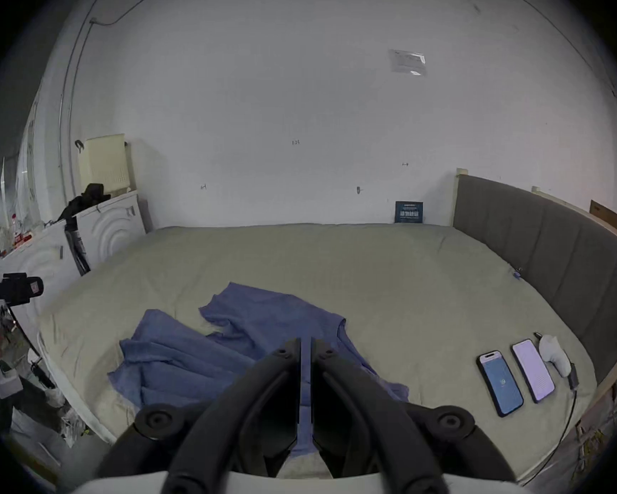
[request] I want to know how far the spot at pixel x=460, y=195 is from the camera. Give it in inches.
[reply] I'd estimate 35 in.
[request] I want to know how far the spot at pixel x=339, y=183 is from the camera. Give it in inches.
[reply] About 43 in.
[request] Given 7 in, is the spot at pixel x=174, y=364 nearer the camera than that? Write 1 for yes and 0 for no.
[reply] 0
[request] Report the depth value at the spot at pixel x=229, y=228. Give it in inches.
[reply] Roughly 46 in from the viewpoint.
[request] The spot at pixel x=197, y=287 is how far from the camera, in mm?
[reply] 574 mm from the camera.
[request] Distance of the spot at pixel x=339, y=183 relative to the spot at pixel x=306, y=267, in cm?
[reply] My estimate is 62 cm.
